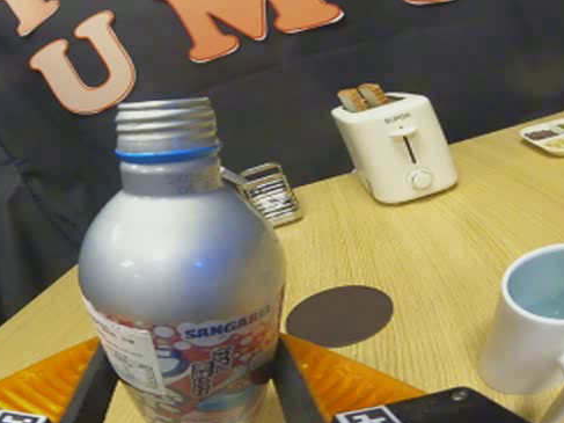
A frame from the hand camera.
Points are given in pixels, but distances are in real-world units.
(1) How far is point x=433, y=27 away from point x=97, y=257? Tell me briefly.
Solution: 89.6 centimetres
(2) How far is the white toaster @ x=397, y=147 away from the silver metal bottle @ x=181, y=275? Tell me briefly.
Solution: 48.8 centimetres
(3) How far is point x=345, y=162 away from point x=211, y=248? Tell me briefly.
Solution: 85.6 centimetres
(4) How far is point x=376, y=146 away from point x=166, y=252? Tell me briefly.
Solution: 48.7 centimetres
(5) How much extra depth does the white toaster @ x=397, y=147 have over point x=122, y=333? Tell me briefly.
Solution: 42.6 centimetres farther.
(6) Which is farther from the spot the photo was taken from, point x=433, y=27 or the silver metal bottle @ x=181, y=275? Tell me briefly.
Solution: It would be point x=433, y=27.
